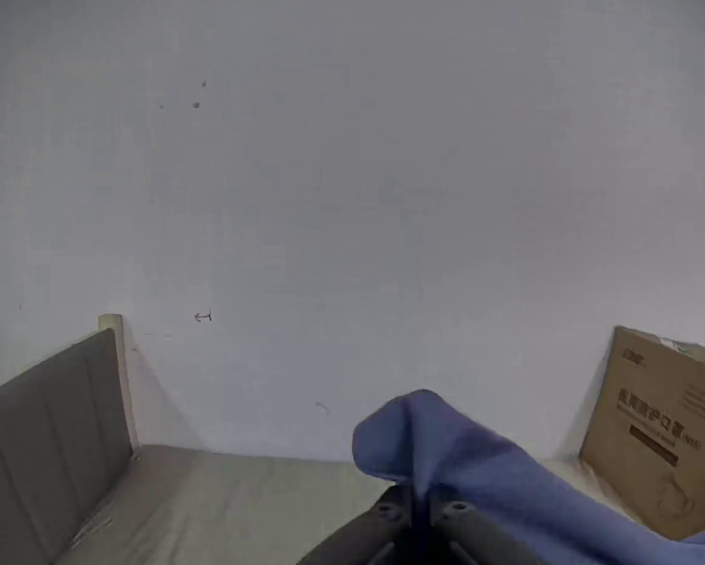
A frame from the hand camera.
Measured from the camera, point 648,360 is 764 millimeters away.
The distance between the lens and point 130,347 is 871 millimeters.
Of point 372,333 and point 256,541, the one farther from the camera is point 372,333.
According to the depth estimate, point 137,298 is 860 millimeters from the camera.
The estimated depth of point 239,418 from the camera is 904 millimeters.
